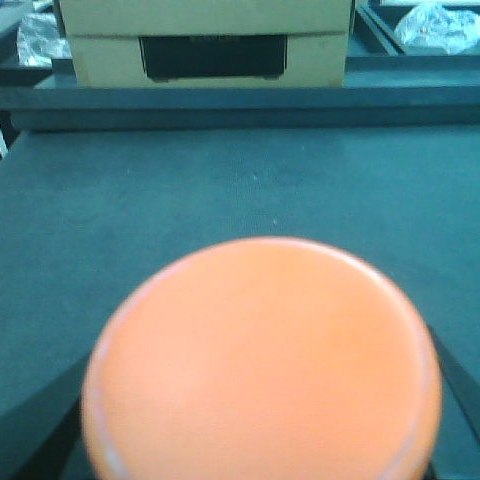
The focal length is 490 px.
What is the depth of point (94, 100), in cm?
82.8
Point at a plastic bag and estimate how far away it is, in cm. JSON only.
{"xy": [431, 25], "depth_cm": 157.2}
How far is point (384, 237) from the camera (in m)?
0.644
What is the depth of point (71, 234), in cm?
64.0
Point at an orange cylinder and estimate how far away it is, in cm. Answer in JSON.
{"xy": [269, 359], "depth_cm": 8.8}
